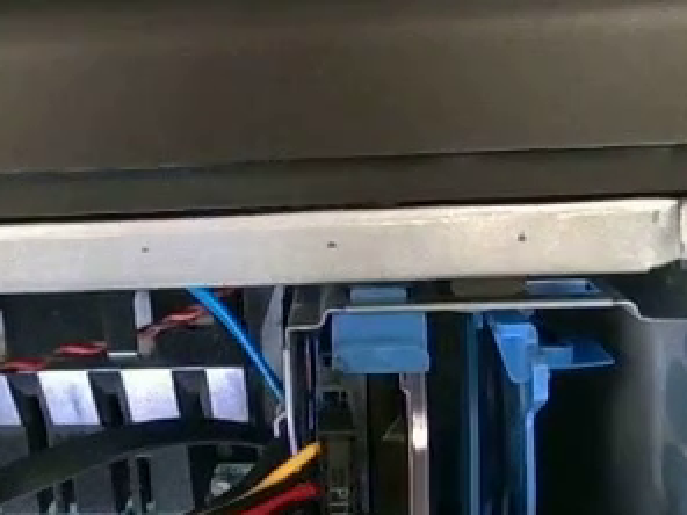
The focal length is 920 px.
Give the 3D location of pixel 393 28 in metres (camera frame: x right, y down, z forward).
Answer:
(0.007, -0.033, 0.133)

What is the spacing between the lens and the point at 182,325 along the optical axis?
0.211 metres

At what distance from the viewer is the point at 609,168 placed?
5.38 inches

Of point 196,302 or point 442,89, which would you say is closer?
point 442,89

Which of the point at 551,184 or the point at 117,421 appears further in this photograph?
the point at 117,421

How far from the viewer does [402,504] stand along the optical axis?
0.170 meters

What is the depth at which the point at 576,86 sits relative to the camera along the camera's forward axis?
134mm

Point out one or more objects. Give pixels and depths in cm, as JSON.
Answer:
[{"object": "disk", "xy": [379, 349], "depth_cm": 15.2}]

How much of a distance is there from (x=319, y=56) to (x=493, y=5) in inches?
1.01

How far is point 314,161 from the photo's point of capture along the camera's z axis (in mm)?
136

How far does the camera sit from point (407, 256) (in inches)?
5.48

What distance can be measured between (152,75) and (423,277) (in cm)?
5.0

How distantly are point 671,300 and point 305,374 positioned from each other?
0.063 m

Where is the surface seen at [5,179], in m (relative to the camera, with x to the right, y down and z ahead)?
(-0.052, -0.012, 0.137)

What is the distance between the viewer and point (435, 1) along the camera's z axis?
0.133 m

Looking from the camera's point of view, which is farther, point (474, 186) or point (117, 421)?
point (117, 421)

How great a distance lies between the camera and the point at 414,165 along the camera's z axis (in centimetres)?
13.6

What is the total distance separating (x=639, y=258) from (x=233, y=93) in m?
0.065
